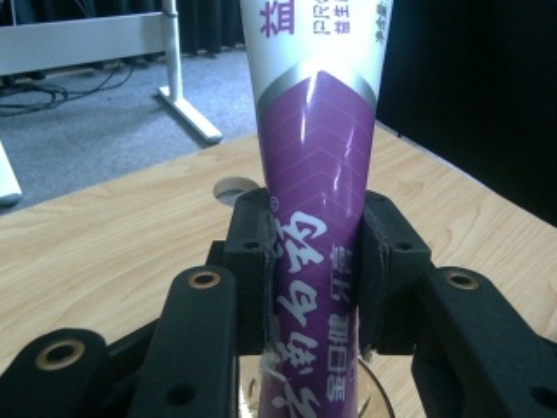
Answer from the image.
(1) With the spot at pixel (319, 342) as zero, what's the depth of the spot at pixel (167, 175)? (in mm) Roughly is fine. Reply in plain English.
Solution: by 324 millimetres
(2) Need depth of the tube at (315, 175) from the camera. (in mm) Roughly is fine. Reply in plain English.
Solution: It's 77 millimetres away.
(3) How far does the spot at pixel (319, 342) sit from the tube at (315, 175)? (in mm) Roughly is fine. Reply in plain English.
Solution: Estimated: 36 millimetres.
(4) Tell me the distance between the spot at pixel (221, 204) and the spot at pixel (86, 33). (in mm) Roughly is fine. Reply in plain English.
Solution: It comes to 1423 millimetres.
(5) I want to know how far the spot at pixel (157, 42) is from the spot at pixel (190, 140). (in mm) Roughly is fine. Reply in plain English.
Solution: It's about 443 millimetres.
